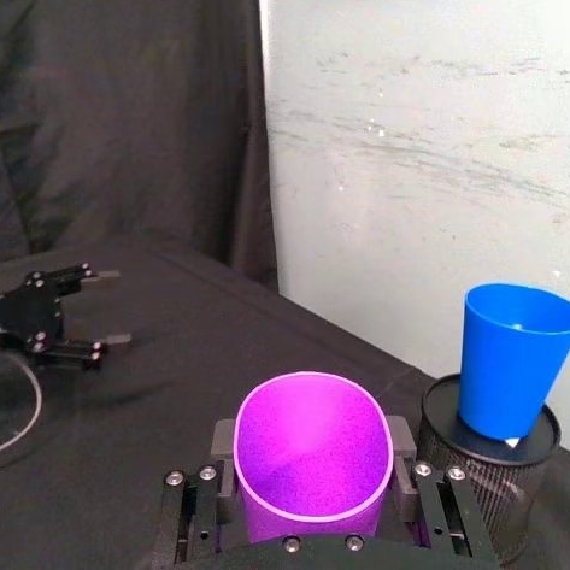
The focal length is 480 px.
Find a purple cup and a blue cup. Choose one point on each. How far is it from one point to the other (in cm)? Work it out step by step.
Purple cup: pixel (313, 442), depth: about 17.3 cm
Blue cup: pixel (513, 371), depth: about 26.0 cm
Offset across the image: about 11.8 cm
Depth offset = 26.0 - 17.3 = 8.7 cm
Straight-line distance = sqrt(offset across the image^2 + depth offset^2) = sqrt(11.8^2 + 8.7^2) = 14.7 cm
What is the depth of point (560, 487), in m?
0.37
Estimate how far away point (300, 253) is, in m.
1.05
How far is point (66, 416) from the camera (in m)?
0.44
